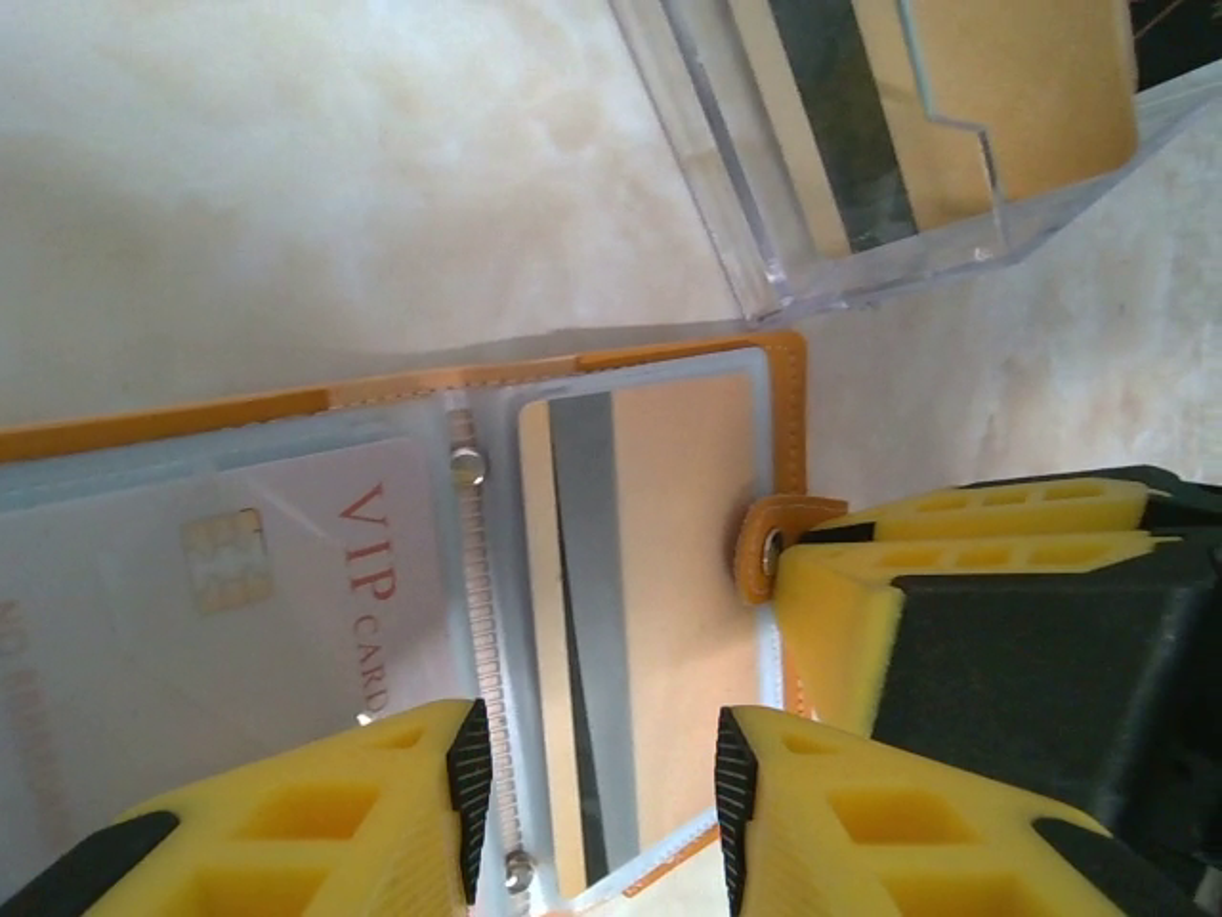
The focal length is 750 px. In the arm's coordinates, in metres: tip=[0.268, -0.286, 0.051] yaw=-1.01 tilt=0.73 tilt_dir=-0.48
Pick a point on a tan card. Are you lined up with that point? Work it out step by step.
Tan card: at (678, 574)
Spot straight below the gripper: (472, 659)
Gap right in the picture ≈ 0.039 m
Gap up in the picture ≈ 0.010 m
Picture right, in the arm's axes = (cos(yaw), sin(yaw)) = (cos(-1.01), sin(-1.01)) = (0.532, -0.847)
Picture up, in the arm's axes = (-sin(yaw), cos(yaw)) = (0.847, 0.532)
Move = gap right * picture right + gap up * picture up = 0.039 * (0.532, -0.847) + 0.010 * (0.847, 0.532) = (0.029, -0.028) m
Goal = tip + move = (0.268, -0.286) + (0.029, -0.028) = (0.297, -0.314) m
Distance to move = sqrt(0.029^2 + (-0.028)^2) = 0.040 m
Lined up (within 0.02 m)? 0.040 >= 0.02, so no
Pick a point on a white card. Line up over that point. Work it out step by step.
White card: at (306, 593)
Spot straight below the gripper: (472, 659)
Gap right in the picture ≈ -0.025 m
Gap up in the picture ≈ 0.015 m
Picture right, in the arm's axes = (cos(yaw), sin(yaw)) = (cos(-1.01), sin(-1.01)) = (0.532, -0.847)
Picture up, in the arm's axes = (-sin(yaw), cos(yaw)) = (0.847, 0.532)
Move = gap right * picture right + gap up * picture up = -0.025 * (0.532, -0.847) + 0.015 * (0.847, 0.532) = (-0.001, 0.029) m
Goal = tip + move = (0.268, -0.286) + (-0.001, 0.029) = (0.267, -0.257) m
Distance to move = sqrt((-0.001)^2 + 0.029^2) = 0.029 m
Lined up already (within 0.02 m)? 0.029 >= 0.02, so no
